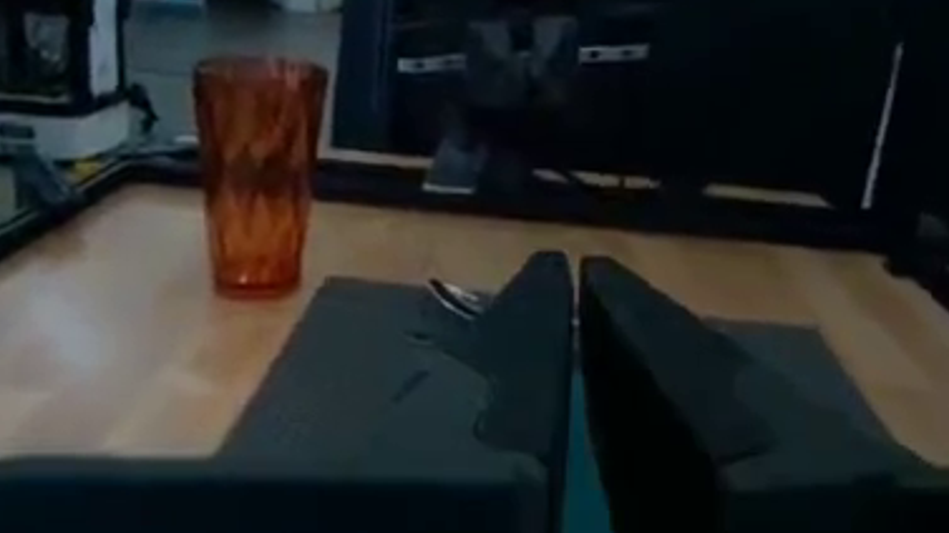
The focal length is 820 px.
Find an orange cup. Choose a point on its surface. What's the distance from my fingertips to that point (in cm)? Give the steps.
Where the fingertips would meet: pixel (570, 289), depth ~ 11.0 cm
Orange cup: pixel (255, 96), depth ~ 53.4 cm
Ahead = object depth - fingertip depth = 53.4 - 11.0 = 42.4 cm
Right of the fingertips ~ -16.7 cm
Down from the fingertips ~ -5.2 cm
Distance = sqrt(ahead**2 + right**2 + down**2) = sqrt(42.4**2 + (-16.7)**2 + (-5.2)**2) = 45.9 cm
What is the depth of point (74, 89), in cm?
306.7
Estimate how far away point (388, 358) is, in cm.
49.8
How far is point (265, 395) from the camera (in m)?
0.446
